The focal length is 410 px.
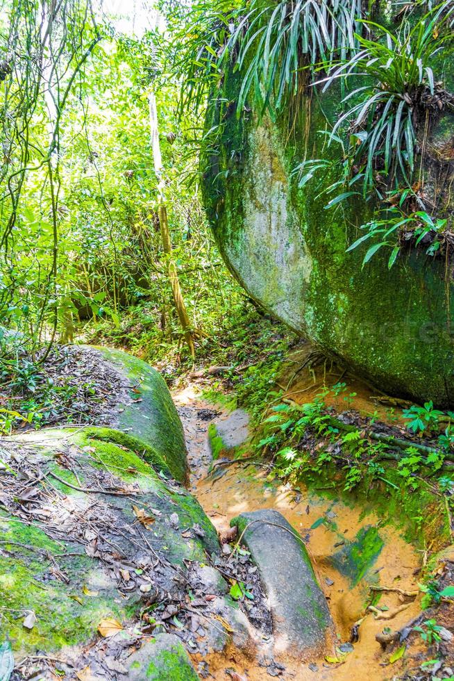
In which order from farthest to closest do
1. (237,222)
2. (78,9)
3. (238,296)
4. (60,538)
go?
(238,296)
(237,222)
(78,9)
(60,538)

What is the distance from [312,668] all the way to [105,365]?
393cm

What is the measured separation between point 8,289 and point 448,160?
401 cm

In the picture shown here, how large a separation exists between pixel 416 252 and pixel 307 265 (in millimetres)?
1133

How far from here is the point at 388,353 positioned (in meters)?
3.65

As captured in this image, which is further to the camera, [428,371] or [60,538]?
[428,371]

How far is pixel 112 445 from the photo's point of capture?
329 cm

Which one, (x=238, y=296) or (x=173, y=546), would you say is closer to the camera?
(x=173, y=546)

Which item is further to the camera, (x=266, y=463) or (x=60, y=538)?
(x=266, y=463)

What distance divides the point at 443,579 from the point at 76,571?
1.94m

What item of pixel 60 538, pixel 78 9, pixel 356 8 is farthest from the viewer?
pixel 356 8

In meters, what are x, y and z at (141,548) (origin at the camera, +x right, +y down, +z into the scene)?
(-0.50, 1.22, 2.38)

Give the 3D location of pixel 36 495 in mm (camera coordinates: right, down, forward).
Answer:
(-1116, 909, 2379)

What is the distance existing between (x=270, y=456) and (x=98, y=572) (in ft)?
8.68

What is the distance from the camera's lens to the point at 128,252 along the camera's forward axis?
9758mm

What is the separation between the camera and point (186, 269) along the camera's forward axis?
30.3 ft

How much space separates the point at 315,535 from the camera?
3.32 metres

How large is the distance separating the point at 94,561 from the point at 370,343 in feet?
9.29

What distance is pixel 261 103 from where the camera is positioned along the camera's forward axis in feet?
12.9

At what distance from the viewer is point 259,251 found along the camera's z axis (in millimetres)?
4621

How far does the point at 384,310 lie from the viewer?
142 inches

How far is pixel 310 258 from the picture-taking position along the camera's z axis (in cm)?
416

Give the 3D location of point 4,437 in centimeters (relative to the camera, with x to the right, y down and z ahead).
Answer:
(-159, 69, 290)
